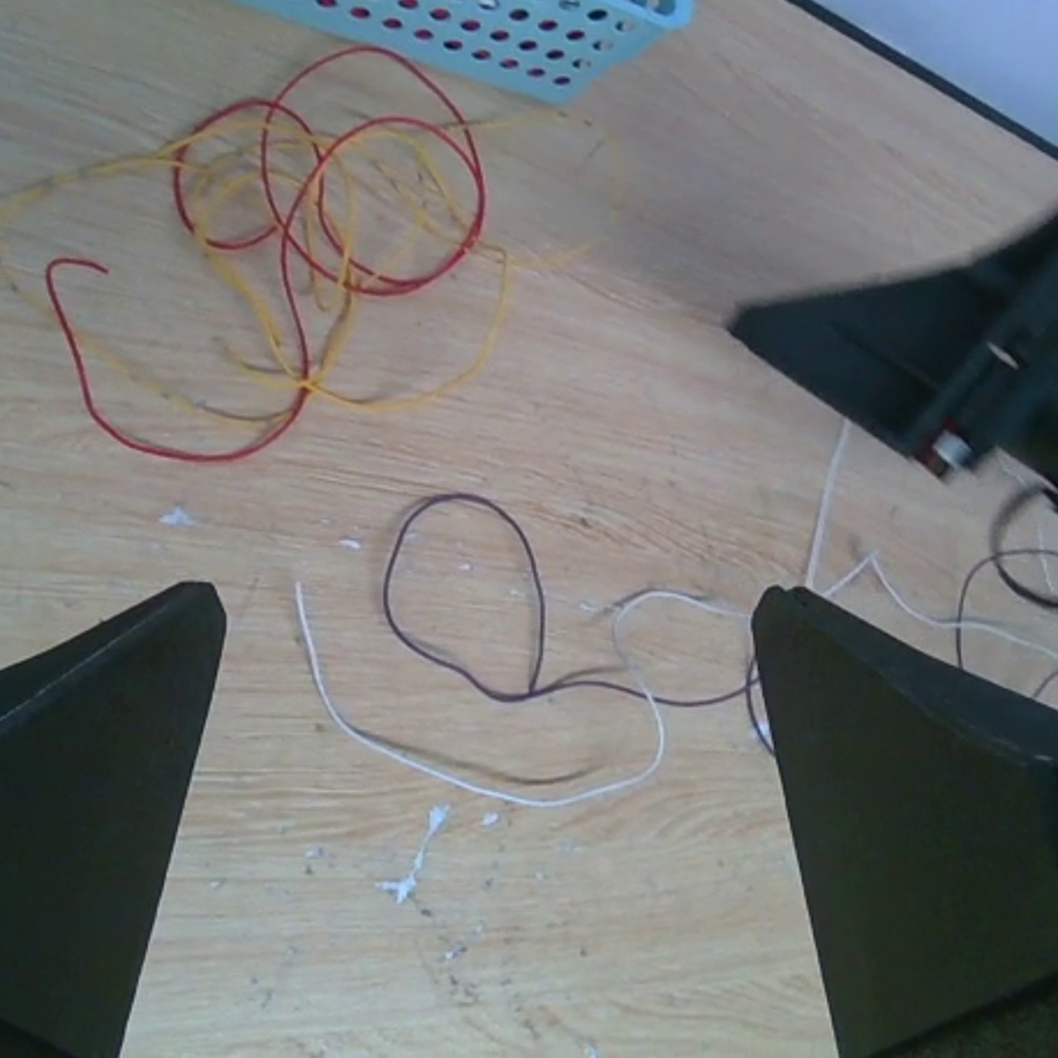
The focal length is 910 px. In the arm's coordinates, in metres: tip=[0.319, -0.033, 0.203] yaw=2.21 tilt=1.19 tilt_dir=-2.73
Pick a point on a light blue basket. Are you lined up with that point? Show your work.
Light blue basket: pixel (488, 17)
Going straight down, the gripper lands at: (185, 680)
Gap right in the picture: about 0.089 m
Gap up in the picture: about 0.274 m
Picture right, in the arm's axes = (cos(yaw), sin(yaw)) = (cos(2.21), sin(2.21)) = (-0.597, 0.803)
Picture up, in the arm's axes = (-sin(yaw), cos(yaw)) = (-0.803, -0.597)
Move = gap right * picture right + gap up * picture up = 0.089 * (-0.597, 0.803) + 0.274 * (-0.803, -0.597) = (-0.273, -0.092) m
New position = tip + move = (0.319, -0.033) + (-0.273, -0.092) = (0.046, -0.125) m
Length of the move = sqrt((-0.273)^2 + (-0.092)^2) = 0.288 m
Lined up (within 0.02 m)? 0.288 >= 0.02, so no
